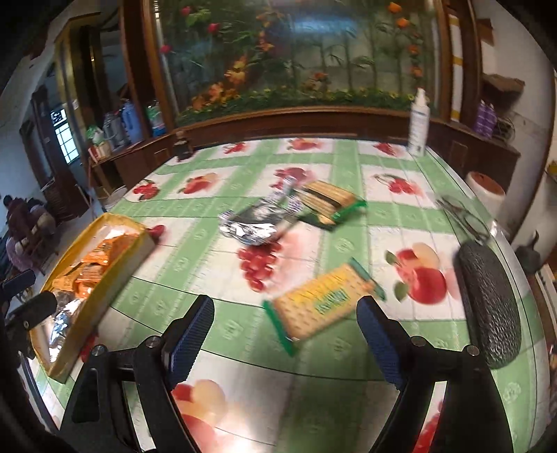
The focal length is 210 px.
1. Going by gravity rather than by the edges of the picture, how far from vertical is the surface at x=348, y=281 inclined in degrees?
89°
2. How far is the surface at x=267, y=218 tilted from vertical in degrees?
83°
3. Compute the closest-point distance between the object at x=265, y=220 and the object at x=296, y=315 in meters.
0.072 m
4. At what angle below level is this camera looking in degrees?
40°
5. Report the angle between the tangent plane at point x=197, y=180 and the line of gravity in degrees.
90°
